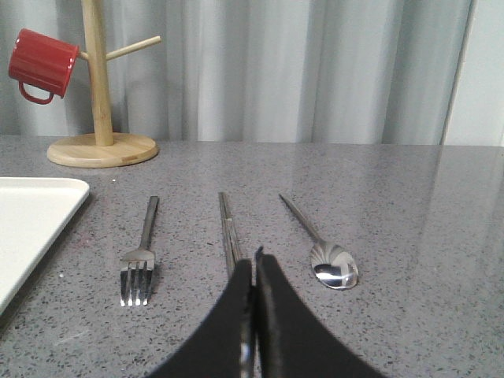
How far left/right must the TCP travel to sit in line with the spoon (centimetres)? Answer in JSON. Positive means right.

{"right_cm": 6.1}

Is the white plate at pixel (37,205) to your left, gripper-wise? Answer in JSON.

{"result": true}

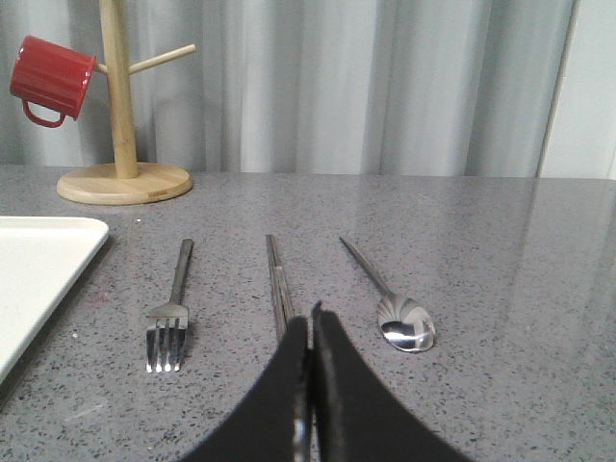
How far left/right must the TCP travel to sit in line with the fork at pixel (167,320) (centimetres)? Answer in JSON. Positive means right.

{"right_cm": -8.9}

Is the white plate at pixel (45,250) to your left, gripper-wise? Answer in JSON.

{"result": true}

